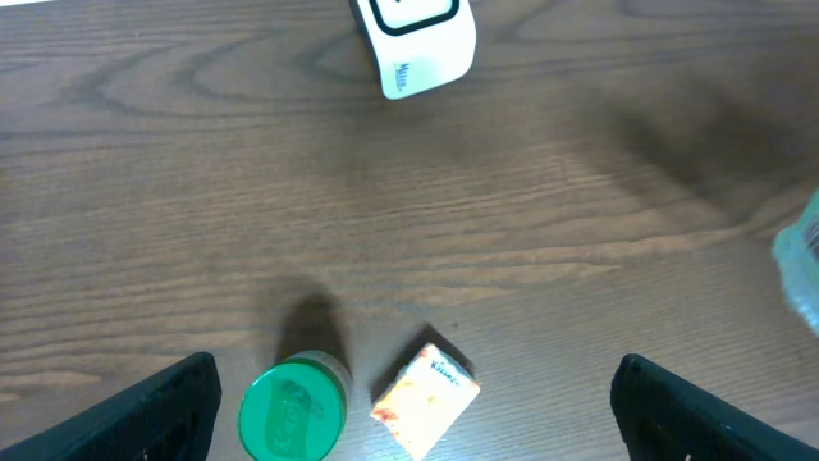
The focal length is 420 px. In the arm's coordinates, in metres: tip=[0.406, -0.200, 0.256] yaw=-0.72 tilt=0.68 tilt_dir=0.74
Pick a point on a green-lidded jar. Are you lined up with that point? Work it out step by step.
Green-lidded jar: pixel (294, 402)
Where the gripper would land if it went straight down: (383, 338)
Offset right in the image ≈ -0.056 m
Offset up in the image ≈ -0.037 m
Image right, in the arm's axes = (cos(yaw), sin(yaw)) = (cos(-0.72), sin(-0.72)) = (0.752, -0.659)
Image up, in the arm's axes = (-sin(yaw), cos(yaw)) = (0.659, 0.752)
Move = offset right * image right + offset up * image up = -0.056 * (0.752, -0.659) + (-0.037) * (0.659, 0.752) = (-0.066, 0.009) m
Goal = tip + move = (0.406, -0.200) + (-0.066, 0.009) = (0.340, -0.191) m
Length of the move = sqrt((-0.066)^2 + 0.009^2) = 0.067 m
Lined up (within 0.02 m)? 0.067 >= 0.02, so no
